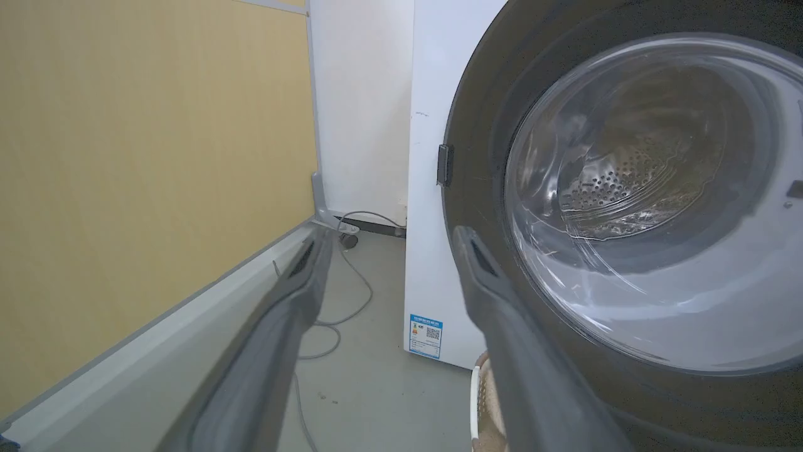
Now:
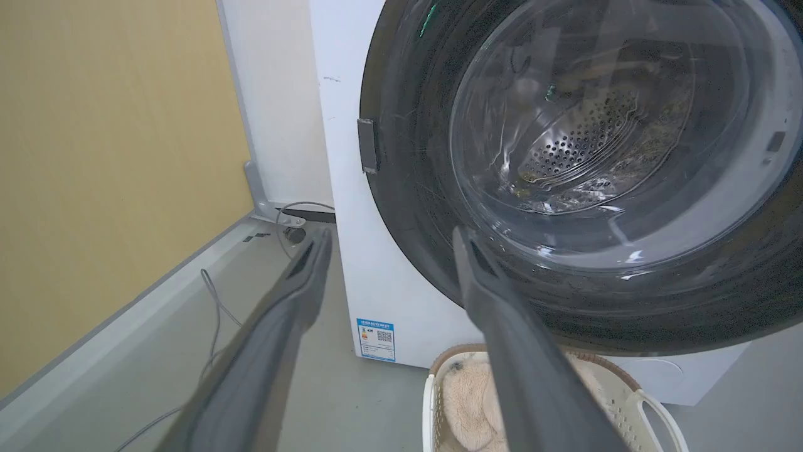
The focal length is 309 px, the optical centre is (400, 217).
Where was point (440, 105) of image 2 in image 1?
[505, 139]
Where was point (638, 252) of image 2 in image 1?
[668, 278]
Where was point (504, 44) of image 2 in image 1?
[563, 95]
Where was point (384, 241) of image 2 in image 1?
[444, 247]
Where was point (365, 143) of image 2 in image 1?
[443, 165]
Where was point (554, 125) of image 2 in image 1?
[601, 161]
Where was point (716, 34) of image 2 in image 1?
[742, 98]
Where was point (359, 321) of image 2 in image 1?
[412, 317]
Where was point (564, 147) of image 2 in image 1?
[610, 181]
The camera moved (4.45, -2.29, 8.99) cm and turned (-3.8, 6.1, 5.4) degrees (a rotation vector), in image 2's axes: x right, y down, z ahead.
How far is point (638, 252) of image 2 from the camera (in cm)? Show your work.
In image 1: (668, 278)
Lens distortion: too large to triangulate
Depth by eye ≈ 38.9 cm
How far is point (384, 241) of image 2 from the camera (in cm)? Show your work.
In image 1: (444, 247)
Lens distortion: small
Without the rotation = (444, 247) rotated by (3.8, -6.1, -5.4) degrees = (412, 224)
Disparity in x = 412 − 384 = 28 px
Pixels from centre = 412 − 400 = 12 px
Depth = (focal length × move right − pixels from centre × move ahead) / disparity = (309 × 4.45 − 12 × 8.99) / 28 = (1375.05 − 107.88) / 28 = 1267.17 / 28 = 45.3 cm
